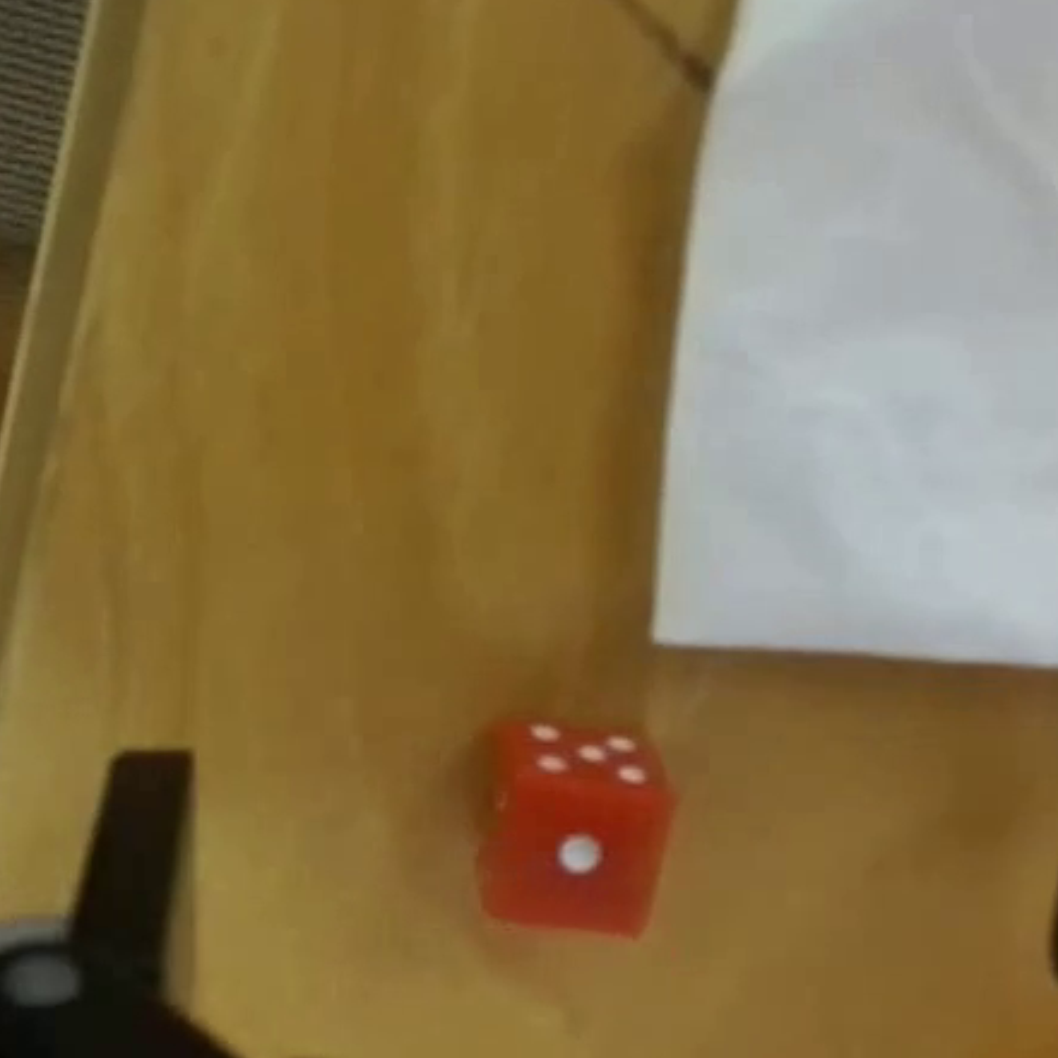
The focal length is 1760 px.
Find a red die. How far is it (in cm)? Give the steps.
Pixel: (580, 816)
Edge pixels: (566, 926), (587, 730)
Apparent size = sqrt((587 - 566)**2 + (926 - 730)**2) = 197 px
Actual size ~ 1.9 cm
Distance from the camera = focal length * actual size / apparent size = 1760 * 1.9 / 197 = 17.0 cm
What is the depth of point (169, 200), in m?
0.157
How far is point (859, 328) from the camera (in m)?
0.156
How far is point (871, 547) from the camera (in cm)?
16.2
